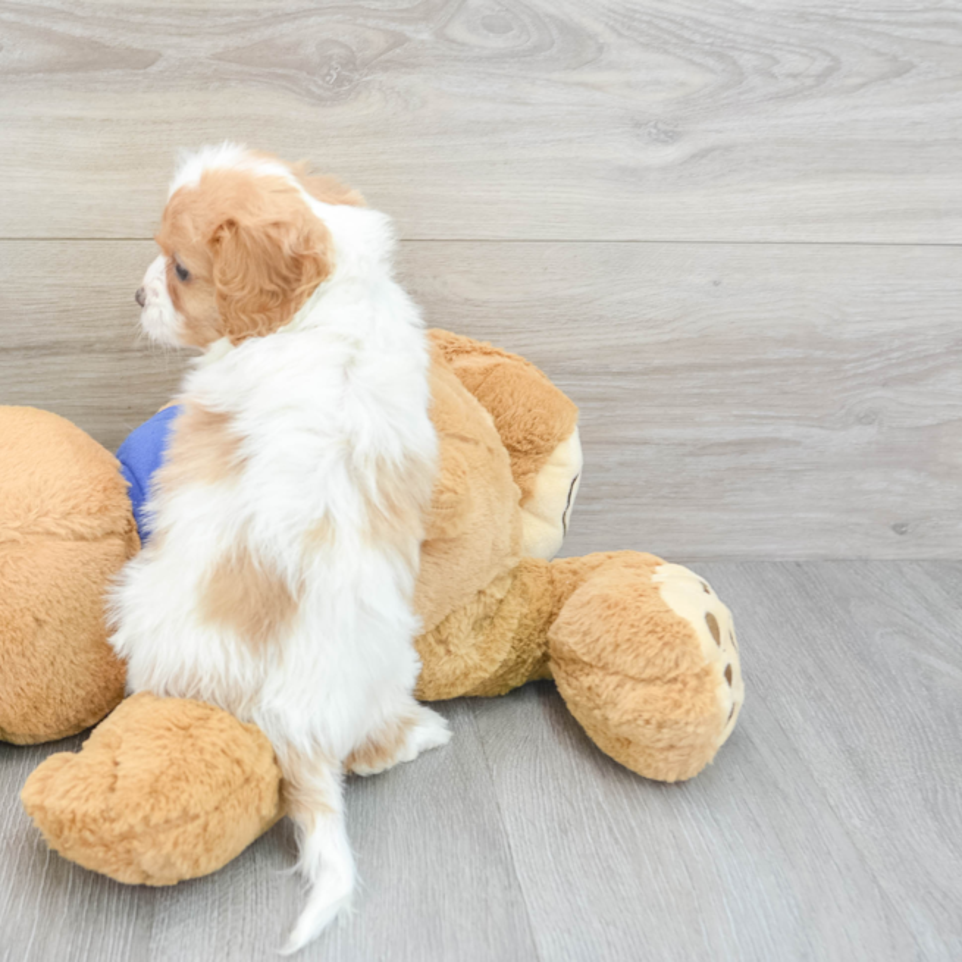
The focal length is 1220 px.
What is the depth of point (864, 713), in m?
0.65
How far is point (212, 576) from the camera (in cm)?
51.6
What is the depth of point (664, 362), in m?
0.72
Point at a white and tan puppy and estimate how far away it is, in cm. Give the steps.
Pixel: (288, 491)
Edge pixels: (265, 156), (312, 937)
Apparent size = √((312 - 265)² + (937 - 156)²) = 782 px
Physical size ≈ 33.4 cm
Distance = focal length × physical size / apparent size = 1220 × 33.4 / 782 = 52.1 cm
